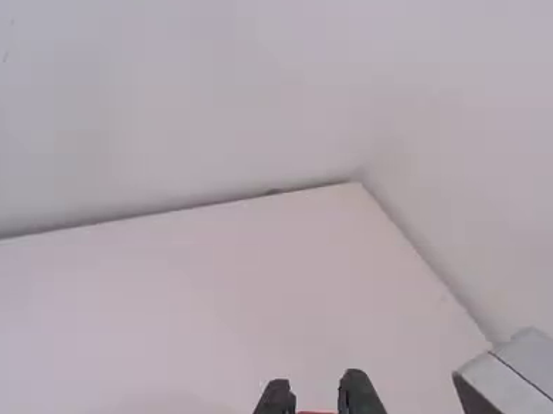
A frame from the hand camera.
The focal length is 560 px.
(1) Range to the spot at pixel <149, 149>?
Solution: 60.7 centimetres
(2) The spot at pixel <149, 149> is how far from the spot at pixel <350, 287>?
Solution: 35.5 centimetres
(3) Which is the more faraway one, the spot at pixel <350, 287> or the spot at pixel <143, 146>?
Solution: The spot at pixel <350, 287>
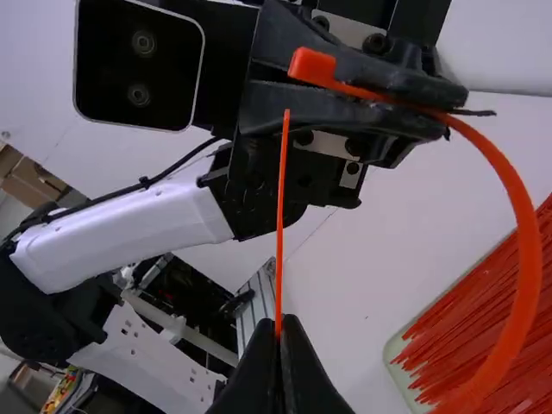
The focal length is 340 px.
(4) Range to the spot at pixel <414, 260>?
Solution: 58.5 centimetres
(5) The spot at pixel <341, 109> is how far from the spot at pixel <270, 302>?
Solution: 74.6 centimetres
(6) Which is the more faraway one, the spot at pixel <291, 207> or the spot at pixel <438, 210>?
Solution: The spot at pixel <438, 210>
